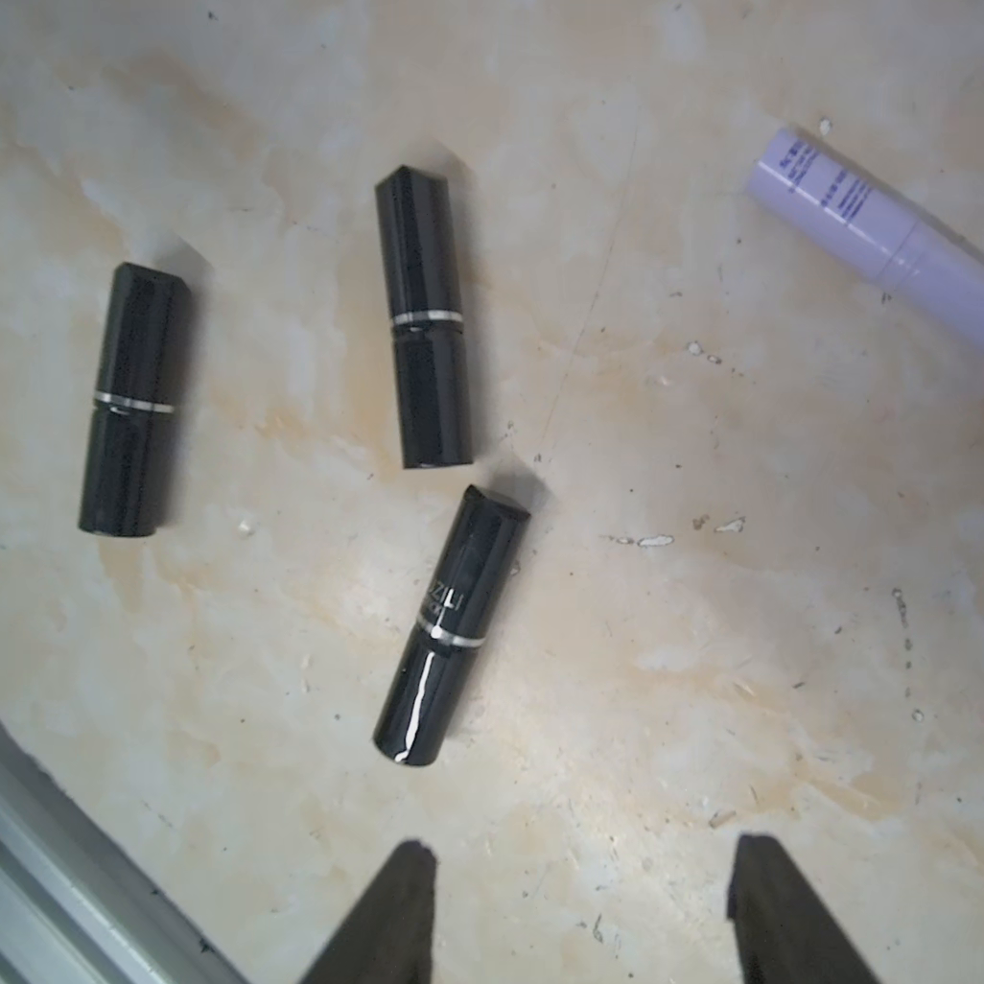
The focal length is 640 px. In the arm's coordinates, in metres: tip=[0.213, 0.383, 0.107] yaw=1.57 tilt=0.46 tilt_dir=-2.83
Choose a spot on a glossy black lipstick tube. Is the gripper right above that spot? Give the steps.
Glossy black lipstick tube: at (485, 528)
Spot straight below the gripper: (634, 663)
Offset right in the image ≈ -0.039 m
Offset up in the image ≈ 0.038 m
Image right, in the arm's axes = (cos(yaw), sin(yaw)) = (cos(1.57), sin(1.57)) = (0.001, 1.000)
Image up, in the arm's axes = (-sin(yaw), cos(yaw)) = (-1.000, 0.001)
Move = offset right × image right + offset up × image up = -0.039 × (0.001, 1.000) + 0.038 × (-1.000, 0.001) = (-0.038, -0.039) m
Target = tip + move = (0.213, 0.383) + (-0.038, -0.039) = (0.175, 0.344) m
Distance to move = √((-0.038)² + (-0.039)²) = 0.054 m
Lined up (within 0.02 m)? 0.054 ≥ 0.02, so no
